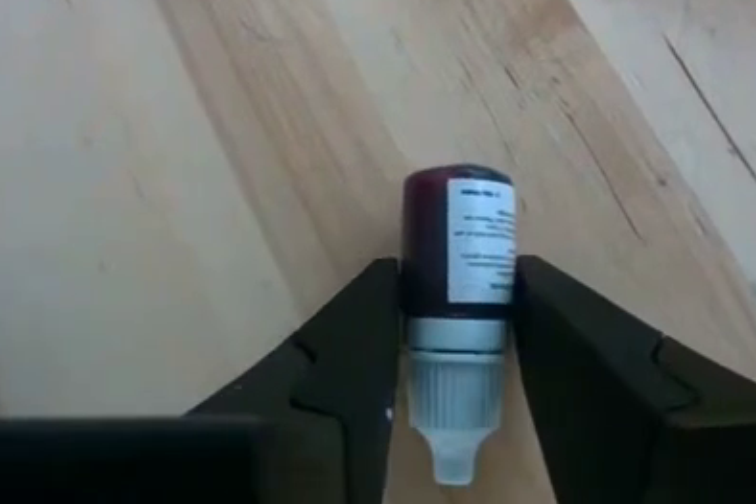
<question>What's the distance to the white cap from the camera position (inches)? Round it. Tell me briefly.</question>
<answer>In this image, the depth of the white cap is roughly 4 inches.</answer>
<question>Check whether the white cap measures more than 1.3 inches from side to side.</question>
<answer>nope</answer>
